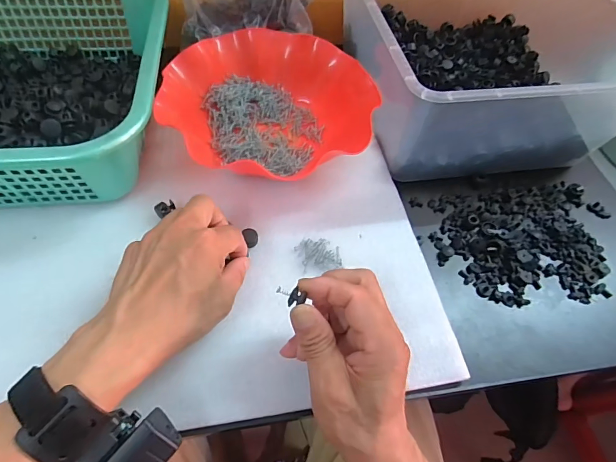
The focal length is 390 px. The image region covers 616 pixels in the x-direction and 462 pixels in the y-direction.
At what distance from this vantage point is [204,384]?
0.31m

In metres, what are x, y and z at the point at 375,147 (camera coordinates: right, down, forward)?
(0.078, -0.098, 0.457)

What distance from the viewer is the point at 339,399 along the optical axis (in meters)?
0.25

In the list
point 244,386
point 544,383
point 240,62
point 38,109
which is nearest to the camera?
point 244,386

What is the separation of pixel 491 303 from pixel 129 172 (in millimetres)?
371

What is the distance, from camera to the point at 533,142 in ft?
1.40

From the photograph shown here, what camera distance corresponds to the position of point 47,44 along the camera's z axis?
482 millimetres

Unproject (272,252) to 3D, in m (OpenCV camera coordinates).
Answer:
(-0.035, 0.021, 0.380)

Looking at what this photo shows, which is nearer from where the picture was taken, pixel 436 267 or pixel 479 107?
pixel 479 107

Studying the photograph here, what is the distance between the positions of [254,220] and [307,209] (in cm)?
5.6

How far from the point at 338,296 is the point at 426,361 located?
0.407ft

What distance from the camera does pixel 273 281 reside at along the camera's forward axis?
0.36 meters

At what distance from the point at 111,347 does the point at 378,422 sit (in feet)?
0.56

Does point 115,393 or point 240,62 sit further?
point 240,62

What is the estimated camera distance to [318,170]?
0.43 meters

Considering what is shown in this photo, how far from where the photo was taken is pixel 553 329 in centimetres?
37.5

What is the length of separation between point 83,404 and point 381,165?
0.35 meters

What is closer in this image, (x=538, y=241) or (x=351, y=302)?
(x=351, y=302)

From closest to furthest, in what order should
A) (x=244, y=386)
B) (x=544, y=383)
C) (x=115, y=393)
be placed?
(x=115, y=393)
(x=244, y=386)
(x=544, y=383)

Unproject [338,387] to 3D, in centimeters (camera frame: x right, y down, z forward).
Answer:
(1.9, 9.8, 25.2)

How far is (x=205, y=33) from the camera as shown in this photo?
0.46 m

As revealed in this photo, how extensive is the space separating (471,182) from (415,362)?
0.770 ft

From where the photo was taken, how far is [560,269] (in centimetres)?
41.0
